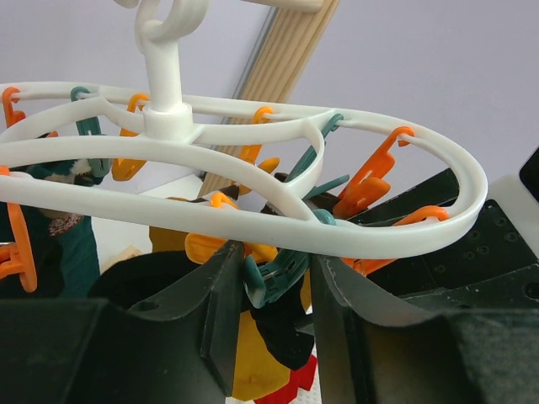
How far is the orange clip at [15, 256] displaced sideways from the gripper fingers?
That's 126 mm left.
